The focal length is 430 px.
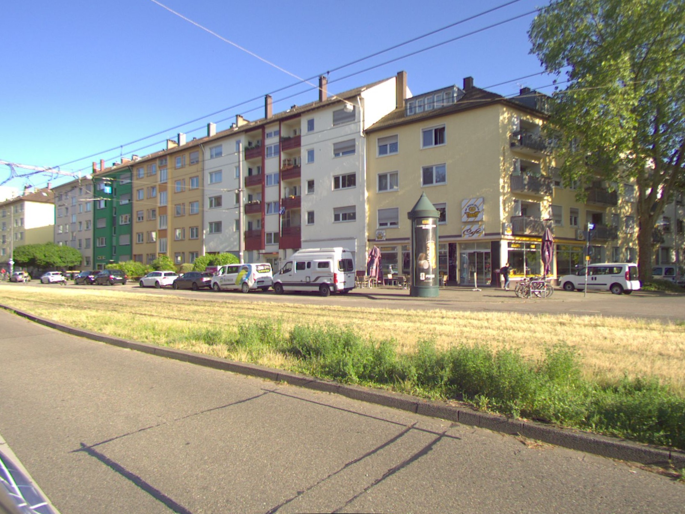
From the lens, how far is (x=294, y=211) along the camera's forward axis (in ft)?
133

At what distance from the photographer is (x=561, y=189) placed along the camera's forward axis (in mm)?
33055

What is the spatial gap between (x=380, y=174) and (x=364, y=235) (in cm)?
495

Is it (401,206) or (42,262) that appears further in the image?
(42,262)

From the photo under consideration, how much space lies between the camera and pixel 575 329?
9260 mm

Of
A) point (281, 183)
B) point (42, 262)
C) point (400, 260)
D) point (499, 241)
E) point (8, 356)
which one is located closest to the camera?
point (8, 356)

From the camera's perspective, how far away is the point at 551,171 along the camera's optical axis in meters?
32.6

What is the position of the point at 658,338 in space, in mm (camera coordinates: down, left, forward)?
(1420, -5654, 7644)

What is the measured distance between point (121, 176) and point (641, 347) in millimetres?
66164

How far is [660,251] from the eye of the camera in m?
42.9

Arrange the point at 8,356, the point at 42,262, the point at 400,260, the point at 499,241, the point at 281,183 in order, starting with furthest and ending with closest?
1. the point at 42,262
2. the point at 281,183
3. the point at 400,260
4. the point at 499,241
5. the point at 8,356

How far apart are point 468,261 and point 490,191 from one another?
499 centimetres

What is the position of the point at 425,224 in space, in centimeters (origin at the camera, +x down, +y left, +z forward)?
(-164, -427, 2198)

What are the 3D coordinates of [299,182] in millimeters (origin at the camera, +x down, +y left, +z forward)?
(-6915, 4130, 40864)

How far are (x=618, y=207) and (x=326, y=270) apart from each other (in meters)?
29.3

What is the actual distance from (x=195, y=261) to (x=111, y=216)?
91.7 feet

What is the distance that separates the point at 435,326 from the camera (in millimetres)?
9970

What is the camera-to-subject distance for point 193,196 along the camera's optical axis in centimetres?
4980

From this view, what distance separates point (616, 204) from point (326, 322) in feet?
115

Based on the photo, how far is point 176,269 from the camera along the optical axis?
5169cm

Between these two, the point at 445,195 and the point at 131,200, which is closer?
the point at 445,195

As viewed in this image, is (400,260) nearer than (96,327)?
No

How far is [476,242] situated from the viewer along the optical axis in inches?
1168
